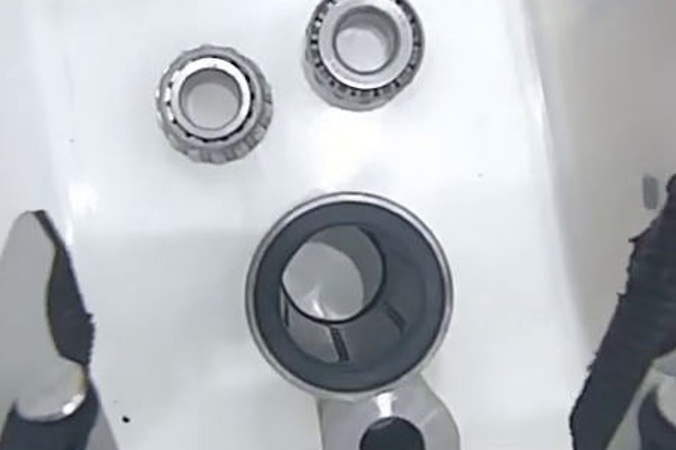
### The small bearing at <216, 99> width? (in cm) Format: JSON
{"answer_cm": 3.7}

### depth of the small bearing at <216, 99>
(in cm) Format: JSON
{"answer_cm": 23.8}

